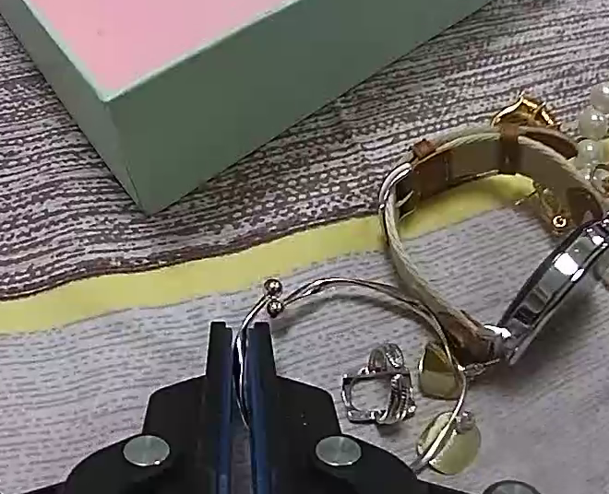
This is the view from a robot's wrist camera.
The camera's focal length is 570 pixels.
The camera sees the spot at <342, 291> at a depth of 5.7 inches.
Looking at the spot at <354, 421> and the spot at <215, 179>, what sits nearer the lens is the spot at <354, 421>.
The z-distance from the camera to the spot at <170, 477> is 3.0 inches.
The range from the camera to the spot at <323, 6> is 5.3 inches.
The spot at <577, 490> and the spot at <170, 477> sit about 3.8 inches from each other.
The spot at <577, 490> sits 4.5 inches from the camera.
